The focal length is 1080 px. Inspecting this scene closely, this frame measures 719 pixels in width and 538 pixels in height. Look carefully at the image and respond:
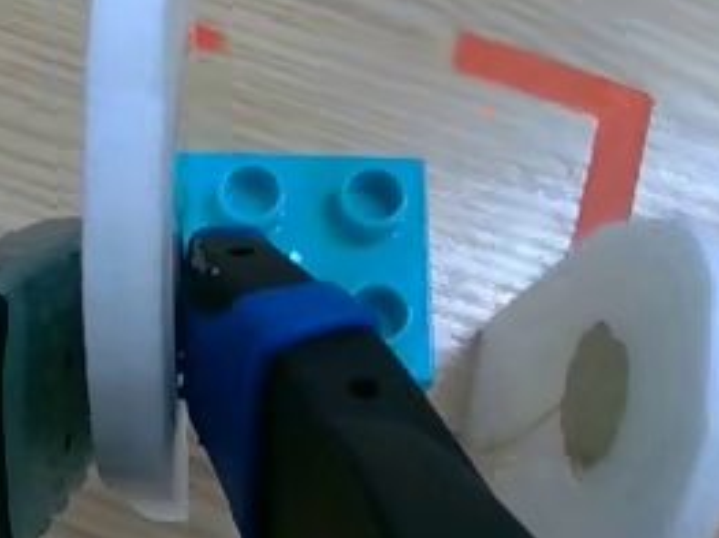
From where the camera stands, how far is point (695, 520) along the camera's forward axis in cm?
12.5

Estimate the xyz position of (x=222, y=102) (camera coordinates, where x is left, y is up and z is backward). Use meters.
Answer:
(0.028, 0.034, -0.213)

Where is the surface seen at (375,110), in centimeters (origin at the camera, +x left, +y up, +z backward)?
(-0.3, 3.2, -21.8)

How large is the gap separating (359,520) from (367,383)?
18mm

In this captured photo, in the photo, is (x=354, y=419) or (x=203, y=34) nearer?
(x=354, y=419)

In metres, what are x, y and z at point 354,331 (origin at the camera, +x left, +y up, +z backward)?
(0.001, -0.006, -0.100)

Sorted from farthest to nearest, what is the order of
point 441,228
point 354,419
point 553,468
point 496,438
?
point 441,228
point 496,438
point 553,468
point 354,419

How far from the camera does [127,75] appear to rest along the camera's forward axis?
0.09 metres

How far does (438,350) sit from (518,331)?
2.5 cm

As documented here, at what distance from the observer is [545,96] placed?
0.23m

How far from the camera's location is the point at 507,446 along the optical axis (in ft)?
0.57

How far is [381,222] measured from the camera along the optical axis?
16.7cm

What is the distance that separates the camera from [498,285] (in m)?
0.21

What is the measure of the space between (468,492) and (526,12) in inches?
6.80

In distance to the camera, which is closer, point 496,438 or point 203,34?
point 496,438

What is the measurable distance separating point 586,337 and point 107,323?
82mm

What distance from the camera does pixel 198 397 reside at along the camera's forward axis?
4.31 inches

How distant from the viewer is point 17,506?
0.352 ft

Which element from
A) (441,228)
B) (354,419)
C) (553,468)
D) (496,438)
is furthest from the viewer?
(441,228)

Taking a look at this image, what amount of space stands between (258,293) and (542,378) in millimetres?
76

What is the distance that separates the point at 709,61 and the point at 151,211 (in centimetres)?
17.7

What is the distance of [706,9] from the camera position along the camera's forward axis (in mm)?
240

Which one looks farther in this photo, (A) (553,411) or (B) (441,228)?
(B) (441,228)
